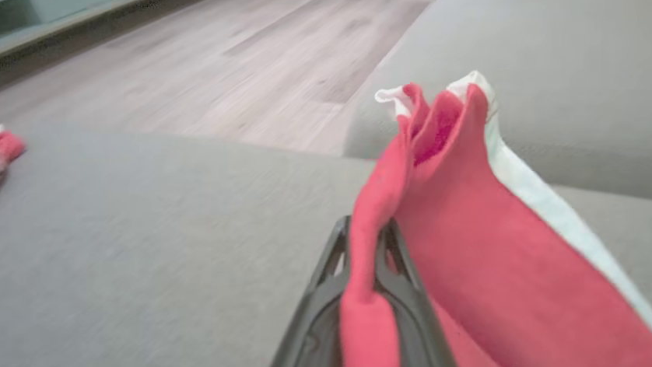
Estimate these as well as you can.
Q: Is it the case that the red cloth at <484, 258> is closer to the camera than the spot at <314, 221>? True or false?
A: True.
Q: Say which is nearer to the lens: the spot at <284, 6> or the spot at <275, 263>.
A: spot at <275, 263>
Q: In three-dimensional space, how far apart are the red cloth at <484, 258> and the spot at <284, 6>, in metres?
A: 2.464
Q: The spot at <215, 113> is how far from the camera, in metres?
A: 1.338
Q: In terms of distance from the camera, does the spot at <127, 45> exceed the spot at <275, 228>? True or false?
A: True.
